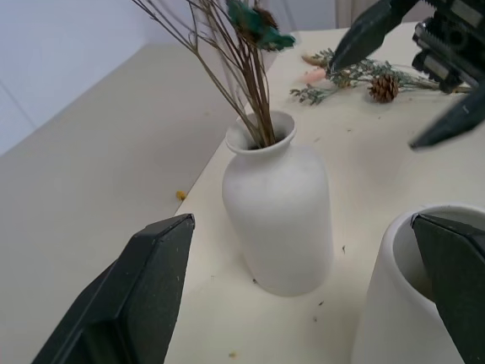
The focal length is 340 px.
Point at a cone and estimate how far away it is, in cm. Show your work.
Location: (384, 87)
Edges: (369, 90), (398, 86)
Apparent span = √((398 - 369)² + (90 - 86)²) = 29 px
Physical span ≈ 3.8 cm
Distance from the camera = focal length · physical span / apparent span = 340 · 3.8 / 29 = 44.6 cm
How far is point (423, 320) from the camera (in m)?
0.119
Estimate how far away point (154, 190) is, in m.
0.422
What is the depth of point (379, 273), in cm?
14.1
